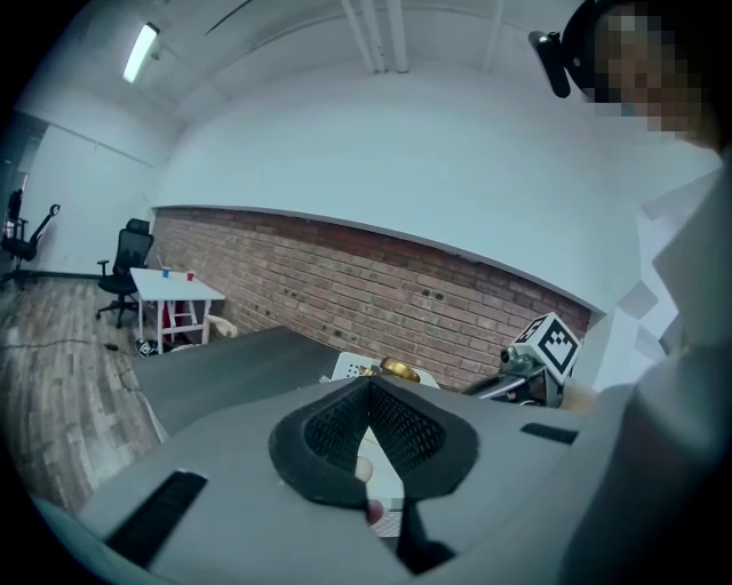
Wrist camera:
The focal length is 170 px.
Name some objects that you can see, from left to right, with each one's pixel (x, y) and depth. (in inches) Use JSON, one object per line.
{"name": "white plastic basket", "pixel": [348, 365], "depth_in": 17.3}
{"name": "gold metallic object", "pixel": [388, 365], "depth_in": 7.0}

